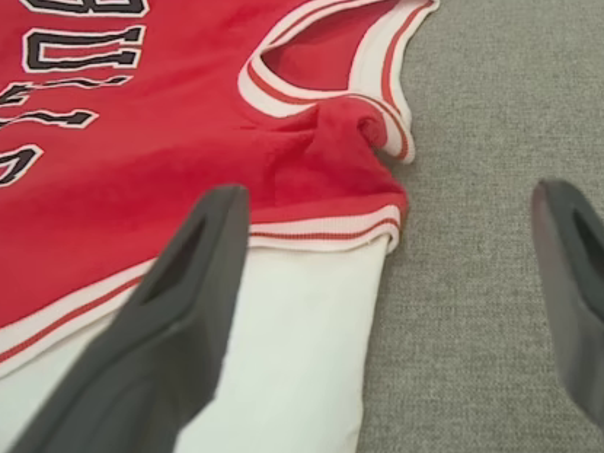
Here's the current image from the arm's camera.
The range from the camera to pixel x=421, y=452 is 171 mm.
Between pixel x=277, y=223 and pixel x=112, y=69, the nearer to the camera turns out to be pixel x=277, y=223.
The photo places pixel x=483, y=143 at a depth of 247 mm.
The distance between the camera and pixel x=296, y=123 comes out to 240 mm.
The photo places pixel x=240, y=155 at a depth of 238 mm.
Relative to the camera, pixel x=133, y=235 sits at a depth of 244 mm.
